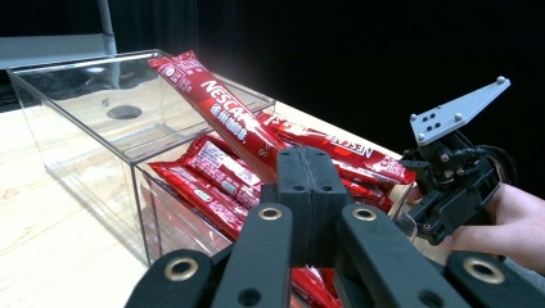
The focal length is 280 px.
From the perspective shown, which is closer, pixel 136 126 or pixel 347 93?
pixel 136 126

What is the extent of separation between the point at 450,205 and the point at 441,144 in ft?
0.178

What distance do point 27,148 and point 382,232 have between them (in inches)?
16.05

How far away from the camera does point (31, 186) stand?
0.279 m

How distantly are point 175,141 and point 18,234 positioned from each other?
0.171 m

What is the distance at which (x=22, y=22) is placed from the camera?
126.5 centimetres

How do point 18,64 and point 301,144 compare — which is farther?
point 18,64

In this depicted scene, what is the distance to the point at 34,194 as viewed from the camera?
0.891 ft

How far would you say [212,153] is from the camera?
208mm

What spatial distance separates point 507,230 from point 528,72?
509mm

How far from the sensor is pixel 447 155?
23.6 centimetres

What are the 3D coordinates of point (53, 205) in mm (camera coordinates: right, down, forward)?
(-209, 50, 264)

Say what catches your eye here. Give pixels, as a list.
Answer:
- stick packet (221, 112)
- clear plastic box (82, 128)

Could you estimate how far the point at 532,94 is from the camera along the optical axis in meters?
0.570

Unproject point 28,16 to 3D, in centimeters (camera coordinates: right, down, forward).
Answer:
(-111.1, -63.2, 126.9)

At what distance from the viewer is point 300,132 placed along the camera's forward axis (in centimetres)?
23.3

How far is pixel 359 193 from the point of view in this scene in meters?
0.184

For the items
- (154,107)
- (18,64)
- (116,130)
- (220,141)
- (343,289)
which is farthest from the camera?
(18,64)
